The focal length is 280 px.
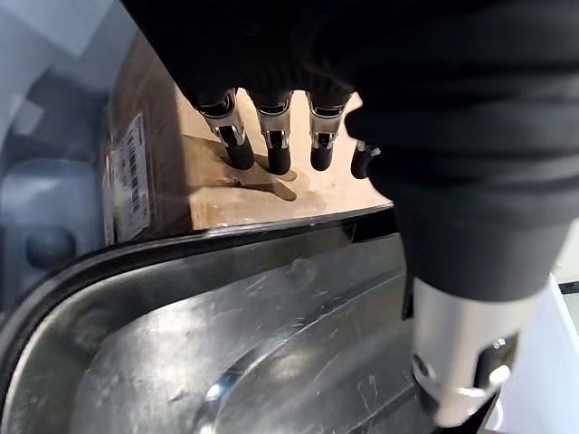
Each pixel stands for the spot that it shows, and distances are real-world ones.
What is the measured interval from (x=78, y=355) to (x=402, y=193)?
0.12 metres

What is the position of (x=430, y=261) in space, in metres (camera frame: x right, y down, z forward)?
(0.030, 0.006, 0.063)

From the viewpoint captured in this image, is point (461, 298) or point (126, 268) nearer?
point (461, 298)

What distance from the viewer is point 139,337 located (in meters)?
0.11

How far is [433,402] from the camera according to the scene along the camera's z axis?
81 millimetres

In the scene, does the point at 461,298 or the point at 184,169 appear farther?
the point at 184,169

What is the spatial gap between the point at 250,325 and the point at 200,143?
113mm

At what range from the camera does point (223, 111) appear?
0.427 feet

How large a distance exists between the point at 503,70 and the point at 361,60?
0.03 m

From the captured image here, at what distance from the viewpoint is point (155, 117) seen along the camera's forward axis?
0.645ft

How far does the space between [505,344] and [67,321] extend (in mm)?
130

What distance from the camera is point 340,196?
0.23 meters

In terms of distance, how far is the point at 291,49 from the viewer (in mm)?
68

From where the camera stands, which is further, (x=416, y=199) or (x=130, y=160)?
(x=130, y=160)

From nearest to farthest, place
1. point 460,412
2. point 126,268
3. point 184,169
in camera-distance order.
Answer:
point 460,412 < point 126,268 < point 184,169

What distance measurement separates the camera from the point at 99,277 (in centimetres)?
10.5

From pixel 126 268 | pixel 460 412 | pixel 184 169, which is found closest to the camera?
pixel 460 412

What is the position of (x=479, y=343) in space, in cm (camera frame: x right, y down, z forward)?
(4.3, 2.6, 6.6)

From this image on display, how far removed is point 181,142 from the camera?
0.560 feet

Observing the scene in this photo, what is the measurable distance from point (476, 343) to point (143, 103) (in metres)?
0.24

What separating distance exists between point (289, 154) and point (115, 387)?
14.3cm

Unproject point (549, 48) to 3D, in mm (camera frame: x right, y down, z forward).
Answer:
(36, -27, 40)

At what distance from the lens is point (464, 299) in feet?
0.20
